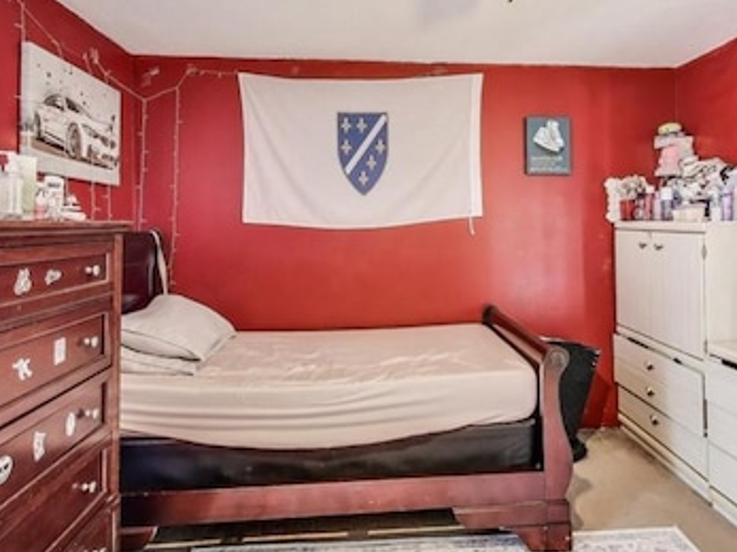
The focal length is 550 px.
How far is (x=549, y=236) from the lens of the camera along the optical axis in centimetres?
348

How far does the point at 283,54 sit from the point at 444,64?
979mm

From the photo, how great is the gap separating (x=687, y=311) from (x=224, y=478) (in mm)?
2254

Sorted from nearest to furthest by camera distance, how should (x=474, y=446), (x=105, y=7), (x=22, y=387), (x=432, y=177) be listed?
1. (x=22, y=387)
2. (x=474, y=446)
3. (x=105, y=7)
4. (x=432, y=177)

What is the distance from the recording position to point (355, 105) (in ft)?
11.0

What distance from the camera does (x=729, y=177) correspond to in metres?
2.73

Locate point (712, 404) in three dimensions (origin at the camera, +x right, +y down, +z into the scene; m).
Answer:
(1.59, 0.59, 2.41)

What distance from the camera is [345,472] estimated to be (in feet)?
7.26

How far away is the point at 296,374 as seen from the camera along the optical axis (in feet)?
7.63

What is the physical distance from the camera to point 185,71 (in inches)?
135

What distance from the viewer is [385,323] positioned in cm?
350

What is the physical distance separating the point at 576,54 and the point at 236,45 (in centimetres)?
198

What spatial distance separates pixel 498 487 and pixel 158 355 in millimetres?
1476

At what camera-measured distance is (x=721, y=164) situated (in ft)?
9.42

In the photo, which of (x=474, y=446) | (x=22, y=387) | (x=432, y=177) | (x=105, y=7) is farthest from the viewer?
(x=432, y=177)

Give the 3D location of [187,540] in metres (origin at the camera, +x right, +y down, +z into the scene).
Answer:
(-0.74, 1.10, 2.39)

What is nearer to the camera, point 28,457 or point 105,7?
point 28,457

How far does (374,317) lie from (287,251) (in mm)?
675

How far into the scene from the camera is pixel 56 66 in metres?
2.68

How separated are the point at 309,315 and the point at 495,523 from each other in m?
1.75

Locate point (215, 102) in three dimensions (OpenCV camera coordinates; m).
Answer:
(-0.90, -1.04, 3.42)

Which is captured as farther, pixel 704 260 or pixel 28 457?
pixel 704 260
